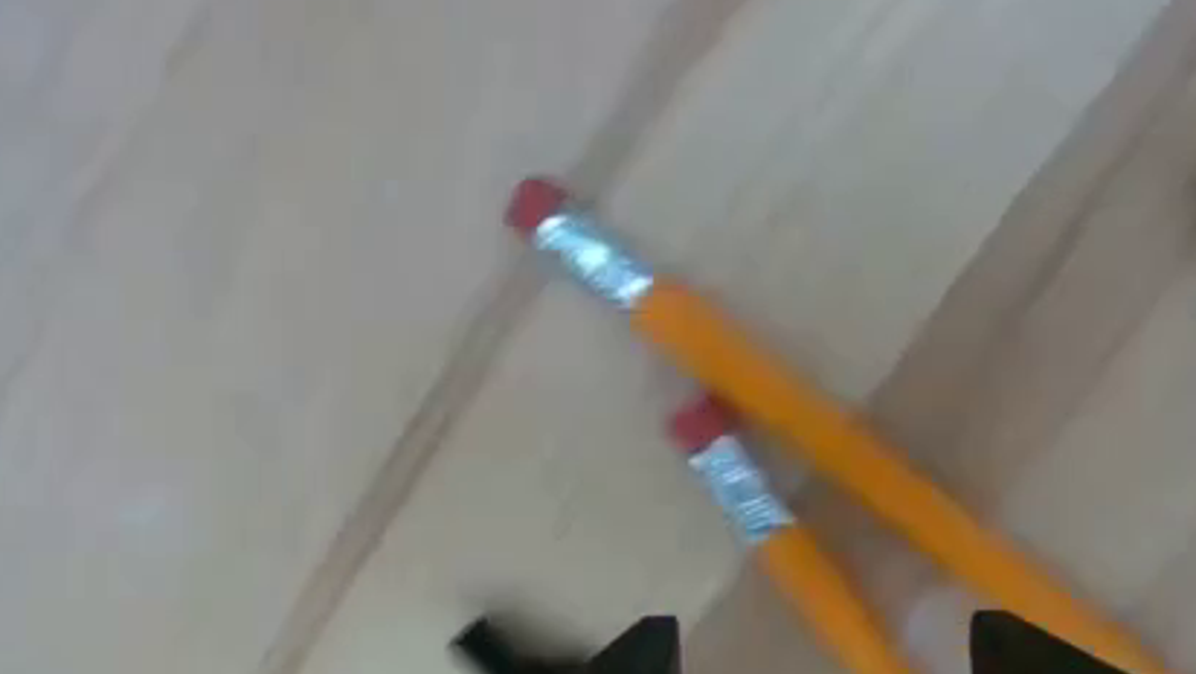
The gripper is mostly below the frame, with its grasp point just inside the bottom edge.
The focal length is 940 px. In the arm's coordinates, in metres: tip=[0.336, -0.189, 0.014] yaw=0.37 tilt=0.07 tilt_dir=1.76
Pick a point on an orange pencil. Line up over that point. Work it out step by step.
Orange pencil: at (680, 323)
Going straight down, the gripper lands at: (803, 583)
Gap right in the picture ≈ -0.017 m
Gap up in the picture ≈ 0.034 m
Picture right, in the arm's axes = (cos(yaw), sin(yaw)) = (cos(0.37), sin(0.37)) = (0.932, 0.362)
Picture up, in the arm's axes = (-sin(yaw), cos(yaw)) = (-0.362, 0.932)
Move = gap right × picture right + gap up × picture up = -0.017 × (0.932, 0.362) + 0.034 × (-0.362, 0.932) = (-0.028, 0.026) m
Target = tip + move = (0.336, -0.189) + (-0.028, 0.026) = (0.308, -0.163) m
Length of the move = √((-0.028)² + 0.026²) = 0.038 m
Lined up before the move (within 0.02 m)? 0.038 ≥ 0.02, so no
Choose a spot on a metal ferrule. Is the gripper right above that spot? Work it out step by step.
Metal ferrule: at (727, 469)
Going straight down, the gripper lands at: (803, 583)
Gap right in the picture ≈ -0.010 m
Gap up in the picture ≈ 0.015 m
Picture right, in the arm's axes = (cos(yaw), sin(yaw)) = (cos(0.37), sin(0.37)) = (0.932, 0.362)
Picture up, in the arm's axes = (-sin(yaw), cos(yaw)) = (-0.362, 0.932)
Move = gap right × picture right + gap up × picture up = -0.010 × (0.932, 0.362) + 0.015 × (-0.362, 0.932) = (-0.015, 0.010) m
Target = tip + move = (0.336, -0.189) + (-0.015, 0.010) = (0.321, -0.179) m
Length of the move = √((-0.015)² + 0.010²) = 0.018 m
Lined up (within 0.02 m)? 0.018 < 0.02, so yes
